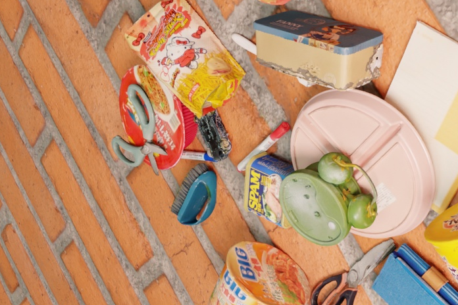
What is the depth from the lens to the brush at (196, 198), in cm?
111.3
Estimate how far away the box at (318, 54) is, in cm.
80.7
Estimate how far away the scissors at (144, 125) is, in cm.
110.7
